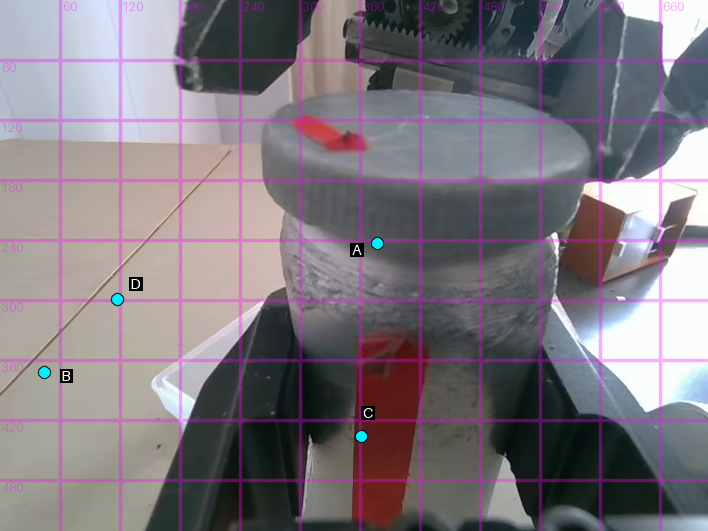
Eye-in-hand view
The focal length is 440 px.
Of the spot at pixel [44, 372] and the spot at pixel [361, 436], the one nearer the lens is the spot at pixel [361, 436].
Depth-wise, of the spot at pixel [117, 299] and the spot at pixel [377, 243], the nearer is the spot at pixel [377, 243].
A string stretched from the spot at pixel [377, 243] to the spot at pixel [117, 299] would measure 35.2 cm.
